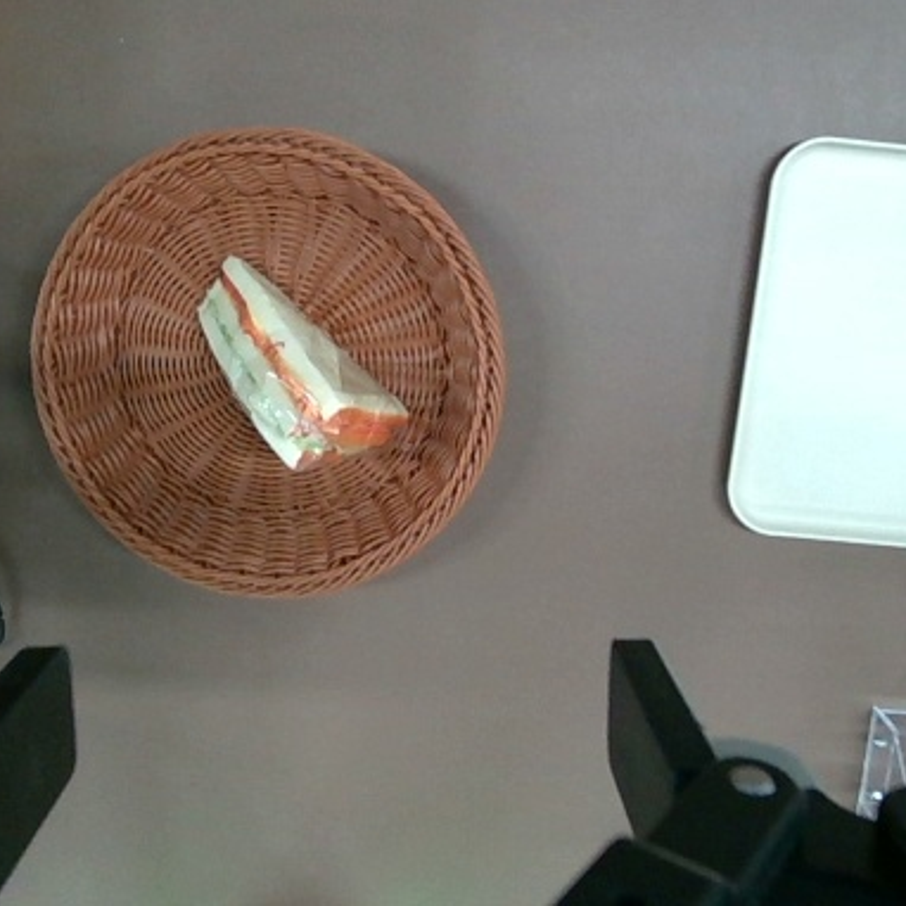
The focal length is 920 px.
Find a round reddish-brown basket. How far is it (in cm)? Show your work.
Pixel: (122, 456)
Endpoints: (32, 364), (503, 364)
Apparent span = 503 - 32 = 471 px
Real span ≈ 29.0 cm
Depth = focal length · real span / apparent span = 920 · 29.0 / 471 = 56.6 cm
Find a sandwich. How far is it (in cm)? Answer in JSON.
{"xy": [297, 368], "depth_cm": 51.2}
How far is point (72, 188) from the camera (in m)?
0.606
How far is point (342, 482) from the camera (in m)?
0.620
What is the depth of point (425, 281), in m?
0.594
